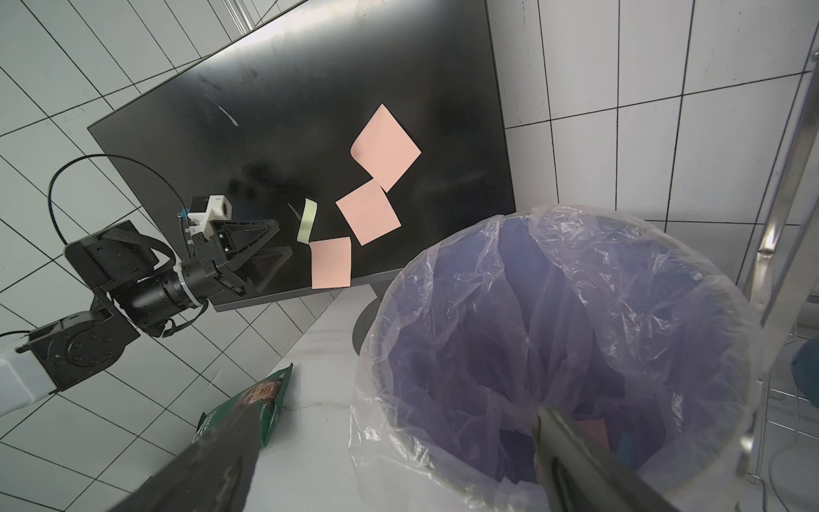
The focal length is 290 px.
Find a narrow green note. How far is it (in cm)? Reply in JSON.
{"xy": [308, 221], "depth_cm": 47.0}
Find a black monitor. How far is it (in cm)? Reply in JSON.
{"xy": [309, 111], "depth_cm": 38.5}
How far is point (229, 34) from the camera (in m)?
0.663
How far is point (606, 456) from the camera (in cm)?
6.9
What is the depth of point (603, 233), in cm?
25.3
